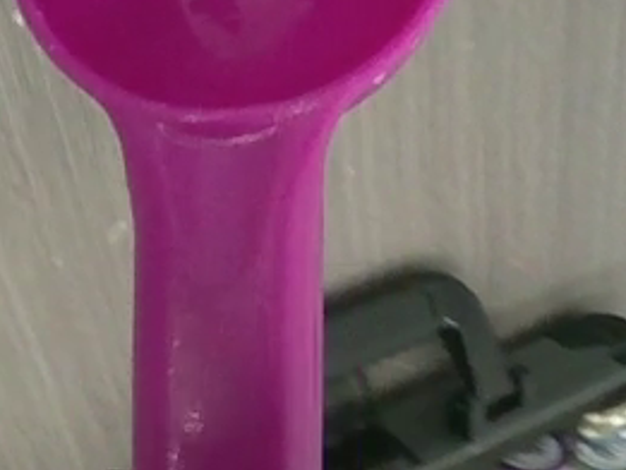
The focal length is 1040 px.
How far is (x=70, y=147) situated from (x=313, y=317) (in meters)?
0.22

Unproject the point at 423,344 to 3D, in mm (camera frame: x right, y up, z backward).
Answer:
(43, -44, -415)

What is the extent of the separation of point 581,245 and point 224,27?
1.220 ft

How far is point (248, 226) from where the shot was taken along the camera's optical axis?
121mm

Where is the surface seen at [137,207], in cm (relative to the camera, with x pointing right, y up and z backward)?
(-2.1, 0.3, -12.4)

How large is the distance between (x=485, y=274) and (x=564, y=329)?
0.06m

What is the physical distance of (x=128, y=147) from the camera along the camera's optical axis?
0.12 m

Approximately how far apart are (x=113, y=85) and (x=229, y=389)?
0.04 metres

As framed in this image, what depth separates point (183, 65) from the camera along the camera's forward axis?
136 millimetres

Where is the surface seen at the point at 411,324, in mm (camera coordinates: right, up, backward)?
(38, -36, -412)

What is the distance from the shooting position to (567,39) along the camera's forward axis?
0.43m

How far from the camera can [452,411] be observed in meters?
0.42

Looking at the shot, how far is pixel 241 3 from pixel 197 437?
2.37 inches

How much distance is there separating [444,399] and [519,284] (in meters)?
0.07

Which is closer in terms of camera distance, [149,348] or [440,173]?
[149,348]

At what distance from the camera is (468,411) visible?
41.6cm

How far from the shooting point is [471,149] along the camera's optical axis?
423 millimetres

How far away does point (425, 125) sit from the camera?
0.40 m

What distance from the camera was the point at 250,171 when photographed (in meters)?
0.12
